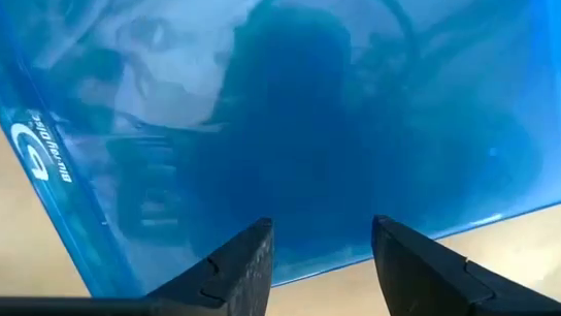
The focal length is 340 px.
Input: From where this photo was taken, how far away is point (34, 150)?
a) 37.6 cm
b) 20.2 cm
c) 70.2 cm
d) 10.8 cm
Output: d
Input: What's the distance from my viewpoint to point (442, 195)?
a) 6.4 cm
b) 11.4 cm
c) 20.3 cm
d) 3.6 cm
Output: b
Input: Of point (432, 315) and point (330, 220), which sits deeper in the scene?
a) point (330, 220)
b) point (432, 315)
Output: a
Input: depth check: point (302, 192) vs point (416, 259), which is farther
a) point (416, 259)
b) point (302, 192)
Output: b
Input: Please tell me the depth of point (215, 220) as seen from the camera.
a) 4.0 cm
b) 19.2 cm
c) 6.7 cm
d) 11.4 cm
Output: d
